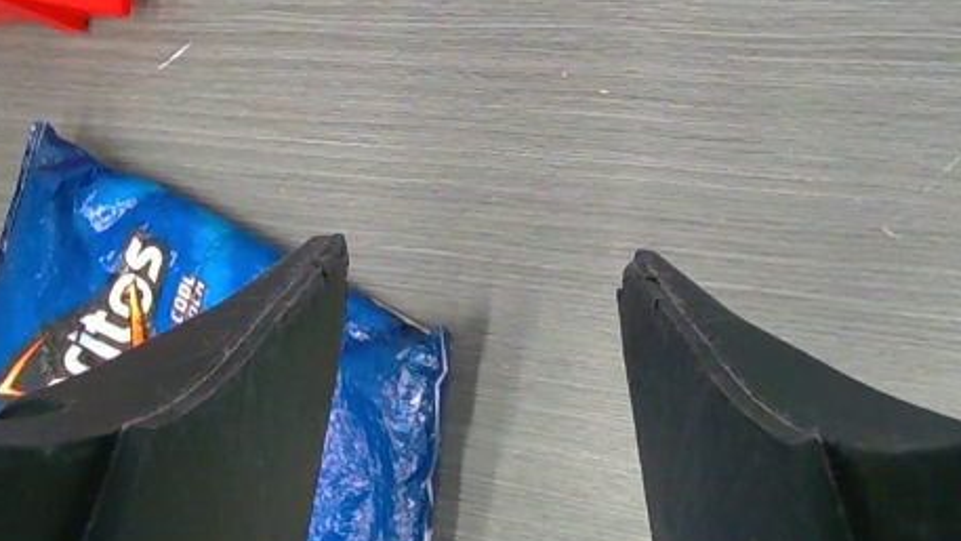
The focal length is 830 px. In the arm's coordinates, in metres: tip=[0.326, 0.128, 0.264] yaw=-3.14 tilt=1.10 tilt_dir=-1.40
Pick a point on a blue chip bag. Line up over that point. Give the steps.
Blue chip bag: pixel (106, 259)
Spot straight below the gripper: (655, 306)
Offset right in the image ~ -0.288 m
Offset up in the image ~ 0.023 m
Image right, in the arm's axes = (cos(yaw), sin(yaw)) = (cos(-3.14), sin(-3.14)) = (-1.000, -0.002)
Image up, in the arm's axes = (-sin(yaw), cos(yaw)) = (0.002, -1.000)
Move = offset right * image right + offset up * image up = -0.288 * (-1.000, -0.002) + 0.023 * (0.002, -1.000) = (0.288, -0.022) m
Target = tip + move = (0.326, 0.128) + (0.288, -0.022) = (0.614, 0.106) m
Length of the move = sqrt(0.288**2 + (-0.022)**2) = 0.289 m
Lined up before the move (within 0.02 m)? 0.289 >= 0.02, so no
